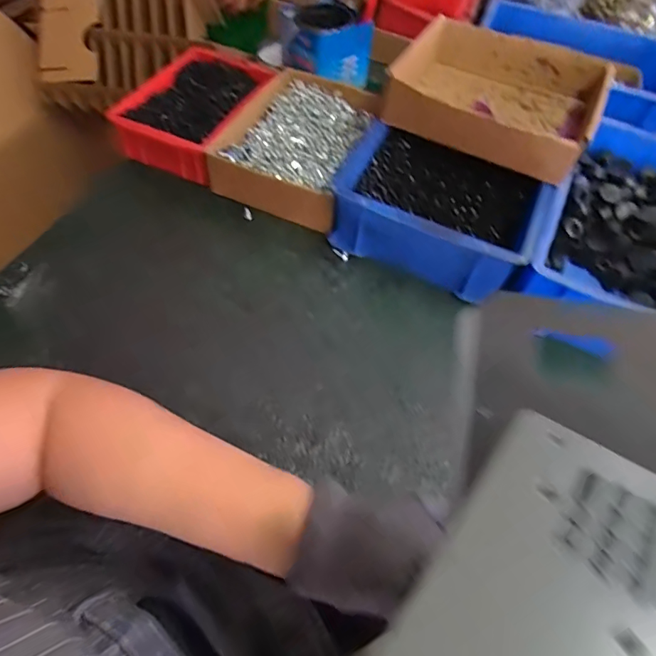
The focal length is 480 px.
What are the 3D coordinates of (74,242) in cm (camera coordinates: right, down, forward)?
(-29.0, -9.8, 54.4)

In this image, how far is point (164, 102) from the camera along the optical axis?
592 millimetres

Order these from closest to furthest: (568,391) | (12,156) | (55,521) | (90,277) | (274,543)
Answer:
(568,391)
(274,543)
(55,521)
(90,277)
(12,156)

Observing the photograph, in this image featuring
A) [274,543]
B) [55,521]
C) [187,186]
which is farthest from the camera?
[187,186]

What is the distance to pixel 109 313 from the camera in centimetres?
47.7

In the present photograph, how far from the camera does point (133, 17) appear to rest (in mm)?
815

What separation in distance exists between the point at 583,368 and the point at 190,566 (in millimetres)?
411

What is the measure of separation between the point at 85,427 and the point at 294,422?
17.8 centimetres

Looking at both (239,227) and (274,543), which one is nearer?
(274,543)

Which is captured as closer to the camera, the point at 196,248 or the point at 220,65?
the point at 196,248

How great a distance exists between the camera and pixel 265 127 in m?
0.601

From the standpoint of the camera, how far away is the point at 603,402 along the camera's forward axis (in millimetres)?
207

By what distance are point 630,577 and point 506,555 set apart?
0.116 ft

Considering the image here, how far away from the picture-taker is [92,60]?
2.495ft

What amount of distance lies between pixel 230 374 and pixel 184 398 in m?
0.045

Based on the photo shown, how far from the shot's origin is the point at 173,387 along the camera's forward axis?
424mm

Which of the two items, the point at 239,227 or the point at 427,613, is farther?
the point at 239,227

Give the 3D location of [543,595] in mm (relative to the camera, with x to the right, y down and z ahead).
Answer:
(62, 77, 136)

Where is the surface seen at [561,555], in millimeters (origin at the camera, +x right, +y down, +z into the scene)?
(70, 69, 144)

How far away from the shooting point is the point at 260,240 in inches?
21.15

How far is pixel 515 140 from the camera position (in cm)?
46.8

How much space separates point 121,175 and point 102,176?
44 mm

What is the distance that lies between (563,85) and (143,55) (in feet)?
2.076
